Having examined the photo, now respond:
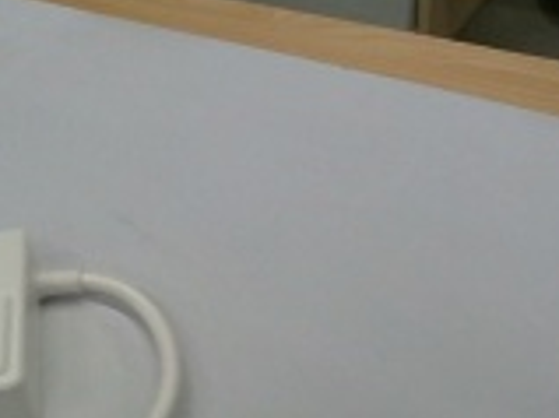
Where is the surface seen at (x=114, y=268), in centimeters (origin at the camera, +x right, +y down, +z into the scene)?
(-7.2, 2.6, 33.2)

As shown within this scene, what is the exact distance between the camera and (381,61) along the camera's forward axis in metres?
0.489

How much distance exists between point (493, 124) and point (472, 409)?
0.586ft

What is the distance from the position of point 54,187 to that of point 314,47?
0.215m

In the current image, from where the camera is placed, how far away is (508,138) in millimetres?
391

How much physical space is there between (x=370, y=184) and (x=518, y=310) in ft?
0.316

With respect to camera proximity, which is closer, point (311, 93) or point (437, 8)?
point (311, 93)

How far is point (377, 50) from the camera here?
0.499 m

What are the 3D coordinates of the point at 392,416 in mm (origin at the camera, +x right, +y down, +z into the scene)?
(38, 70, 269)

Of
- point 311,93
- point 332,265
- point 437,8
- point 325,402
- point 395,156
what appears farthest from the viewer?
point 437,8

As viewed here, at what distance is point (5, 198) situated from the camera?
375 mm

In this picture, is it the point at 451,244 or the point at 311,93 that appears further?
the point at 311,93

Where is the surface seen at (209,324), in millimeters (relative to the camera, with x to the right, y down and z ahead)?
(-28, 45, 305)

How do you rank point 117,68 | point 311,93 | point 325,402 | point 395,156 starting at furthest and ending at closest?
1. point 117,68
2. point 311,93
3. point 395,156
4. point 325,402

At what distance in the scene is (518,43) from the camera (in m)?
1.675

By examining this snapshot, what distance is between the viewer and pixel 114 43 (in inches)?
19.76

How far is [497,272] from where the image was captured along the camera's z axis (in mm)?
320

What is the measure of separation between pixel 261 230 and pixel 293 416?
0.326 feet

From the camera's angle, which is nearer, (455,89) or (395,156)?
(395,156)

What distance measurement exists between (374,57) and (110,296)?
0.261 metres

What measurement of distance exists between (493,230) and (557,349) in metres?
0.067

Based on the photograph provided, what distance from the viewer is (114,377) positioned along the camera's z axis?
28.7 cm

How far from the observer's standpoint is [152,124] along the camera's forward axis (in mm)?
421
